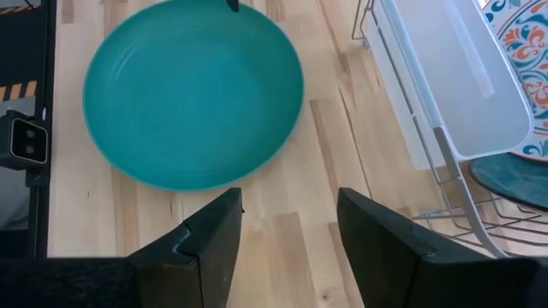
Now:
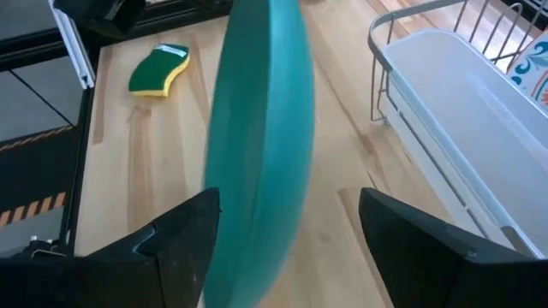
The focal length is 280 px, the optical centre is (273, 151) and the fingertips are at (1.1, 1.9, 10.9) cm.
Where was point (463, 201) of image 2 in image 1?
[412, 110]
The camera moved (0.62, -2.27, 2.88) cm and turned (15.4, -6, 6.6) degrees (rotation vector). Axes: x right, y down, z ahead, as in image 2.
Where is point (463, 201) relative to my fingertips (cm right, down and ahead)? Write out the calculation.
In image 1: (412, 110)
Lens distortion: small
Corrected for the turn = (412, 110) rotated by (-15.4, 6, -6.6) degrees = (447, 167)
Shift in y = 167 − 201 = -34 px
Pixels from centre = 167 − 151 = 16 px
Depth = (focal length × move down − pixels from centre × move ahead) ÷ shift = (280 × (-2.27) − 16 × 2.88) ÷ (-34) = (-635.6 − 46.08) ÷ (-34) = -681.68 ÷ (-34) = 20.0 cm
Right of the camera ≈ 13.8 cm
Down from the camera ≈ 3.6 cm
From the fingertips = (right, down, depth) − fingertips = (13.8, 3.6, 20.0) − (1.1, 1.9, 10.9) = (12.7, 1.7, 9.1) cm
Is that point where the fingertips would close? no
